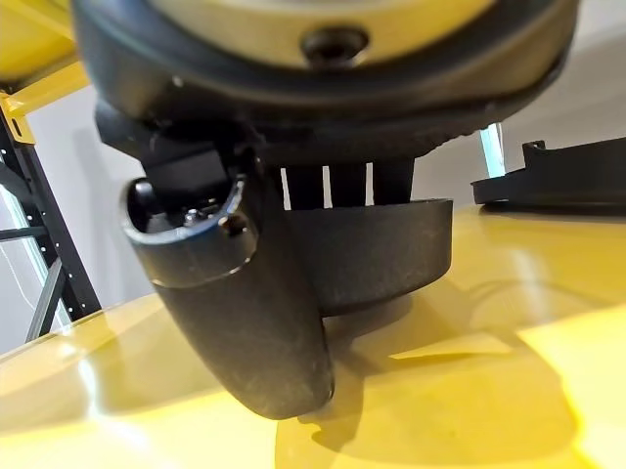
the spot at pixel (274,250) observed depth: 0.062 m
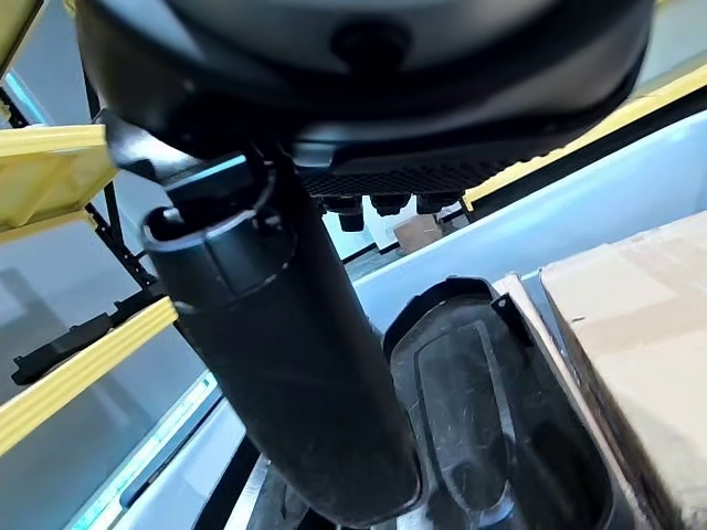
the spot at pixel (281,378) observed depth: 0.065 m
